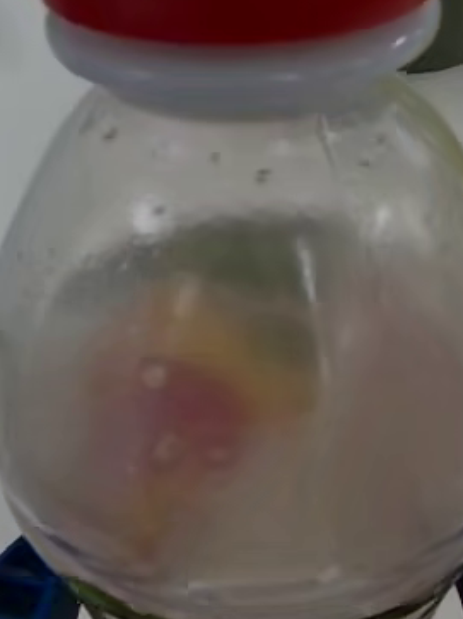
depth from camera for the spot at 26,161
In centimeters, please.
Around 40.3 centimeters.
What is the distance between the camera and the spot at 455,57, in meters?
Roughly 0.467 meters from the viewpoint.
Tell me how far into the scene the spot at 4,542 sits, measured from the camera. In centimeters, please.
I'd say 22.2 centimeters.
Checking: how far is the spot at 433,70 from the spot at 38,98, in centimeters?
Best guess: 27.6 centimeters.
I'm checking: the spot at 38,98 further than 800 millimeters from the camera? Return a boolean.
False
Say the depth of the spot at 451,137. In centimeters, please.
Maybe 38.4 centimeters.
